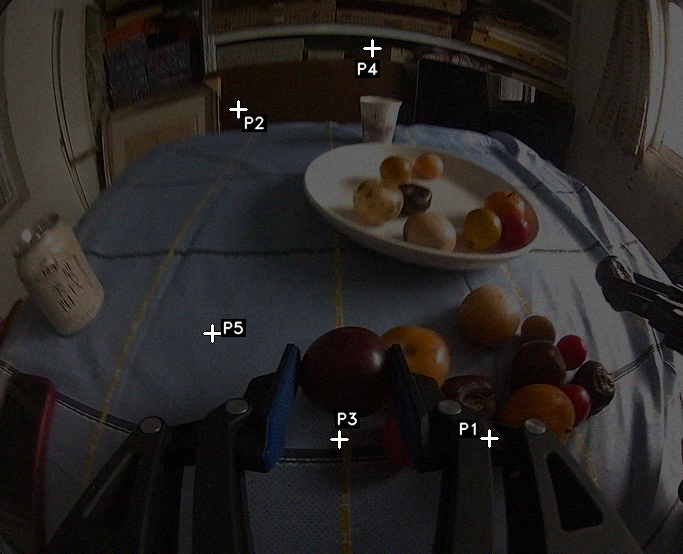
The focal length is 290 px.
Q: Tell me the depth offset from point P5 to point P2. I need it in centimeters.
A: Approximately 88.8 centimeters
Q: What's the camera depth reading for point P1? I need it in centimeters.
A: Approximately 6.7 centimeters
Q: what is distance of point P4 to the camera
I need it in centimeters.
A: Approximately 104.4 centimeters
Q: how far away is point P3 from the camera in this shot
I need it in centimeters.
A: Approximately 13.7 centimeters
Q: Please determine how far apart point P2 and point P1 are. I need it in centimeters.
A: Approximately 137.1 centimeters
